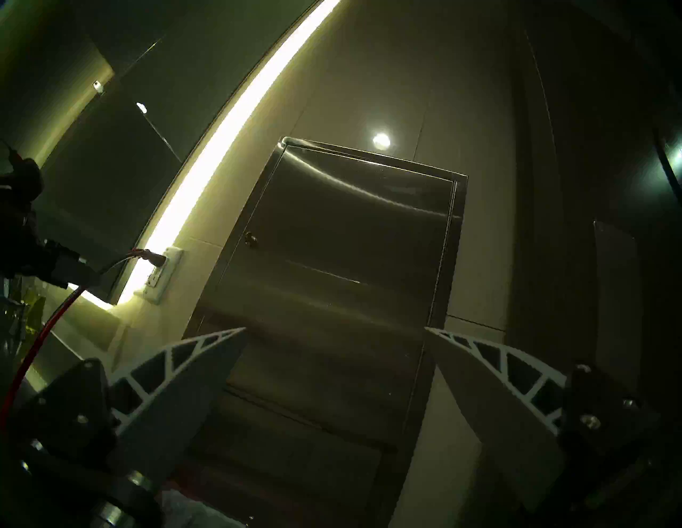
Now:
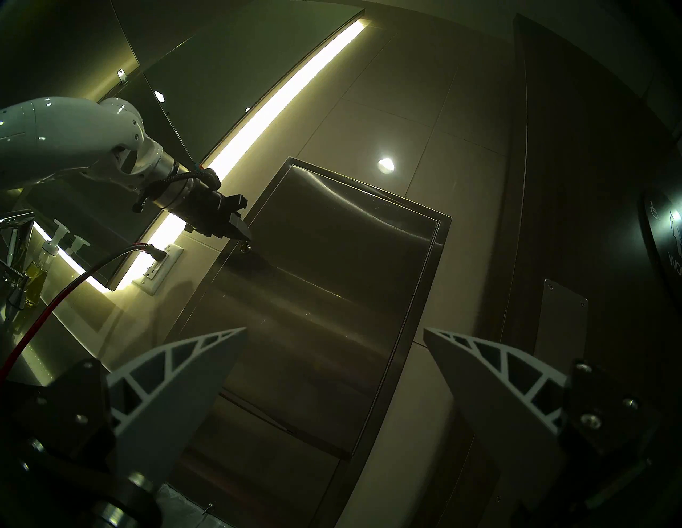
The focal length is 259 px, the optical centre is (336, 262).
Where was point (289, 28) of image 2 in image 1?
[263, 10]
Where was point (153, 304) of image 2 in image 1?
[160, 314]
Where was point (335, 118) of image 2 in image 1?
[325, 91]
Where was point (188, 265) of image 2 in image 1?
[190, 268]
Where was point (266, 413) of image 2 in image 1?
[296, 416]
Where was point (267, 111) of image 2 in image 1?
[251, 94]
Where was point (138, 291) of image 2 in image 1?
[142, 302]
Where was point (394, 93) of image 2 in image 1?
[383, 58]
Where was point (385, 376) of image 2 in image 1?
[420, 359]
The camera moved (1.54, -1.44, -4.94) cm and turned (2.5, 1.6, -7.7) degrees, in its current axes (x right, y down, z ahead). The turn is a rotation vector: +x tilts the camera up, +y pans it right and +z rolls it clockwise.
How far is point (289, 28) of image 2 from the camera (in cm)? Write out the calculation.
In image 1: (263, 10)
Lens distortion: too large to triangulate
Estimated depth ≈ 90.1 cm
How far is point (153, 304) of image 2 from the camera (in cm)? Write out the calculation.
In image 1: (160, 314)
Lens distortion: too large to triangulate
Estimated depth ≈ 51.0 cm
